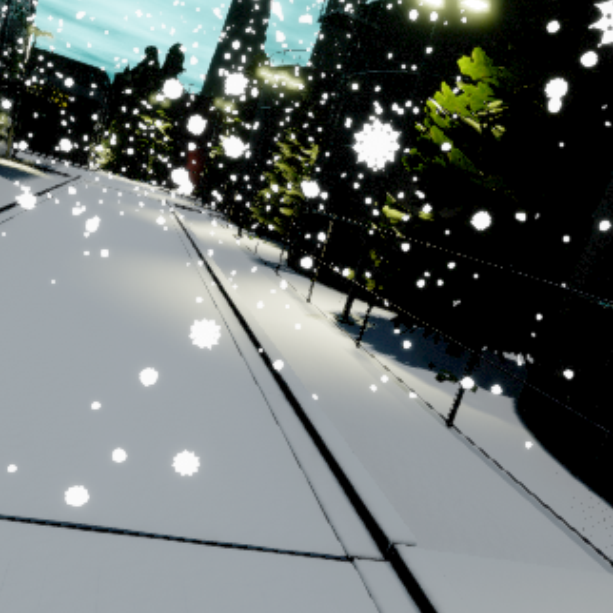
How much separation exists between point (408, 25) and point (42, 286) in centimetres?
1901

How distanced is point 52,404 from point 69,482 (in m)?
1.92

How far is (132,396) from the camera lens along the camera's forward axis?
28.3 ft

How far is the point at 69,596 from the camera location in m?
4.40

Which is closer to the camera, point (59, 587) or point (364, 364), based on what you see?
point (59, 587)

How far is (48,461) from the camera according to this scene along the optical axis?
20.4 ft

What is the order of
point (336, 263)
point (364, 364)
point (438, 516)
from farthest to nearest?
point (336, 263) > point (364, 364) > point (438, 516)

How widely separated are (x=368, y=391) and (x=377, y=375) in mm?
1446

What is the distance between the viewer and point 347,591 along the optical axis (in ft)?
18.4

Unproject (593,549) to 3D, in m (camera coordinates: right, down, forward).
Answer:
(3.71, 3.19, 7.99)

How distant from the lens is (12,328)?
9940 millimetres

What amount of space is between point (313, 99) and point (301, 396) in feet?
123

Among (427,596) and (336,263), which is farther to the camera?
(336,263)

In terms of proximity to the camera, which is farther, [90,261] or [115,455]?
[90,261]

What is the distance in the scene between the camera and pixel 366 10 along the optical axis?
2855cm

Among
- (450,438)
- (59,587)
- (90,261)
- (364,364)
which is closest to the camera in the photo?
(59,587)

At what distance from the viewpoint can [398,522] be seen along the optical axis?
261 inches

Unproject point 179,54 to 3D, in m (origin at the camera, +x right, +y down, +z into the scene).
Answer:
(-15.59, -30.34, 75.20)

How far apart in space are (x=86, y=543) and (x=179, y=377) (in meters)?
5.03

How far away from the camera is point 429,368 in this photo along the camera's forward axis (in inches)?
642

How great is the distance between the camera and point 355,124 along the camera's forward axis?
27.2 meters

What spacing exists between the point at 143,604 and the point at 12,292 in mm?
9182

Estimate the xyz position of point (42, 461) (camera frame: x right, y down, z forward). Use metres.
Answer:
(-2.78, 1.65, 6.17)
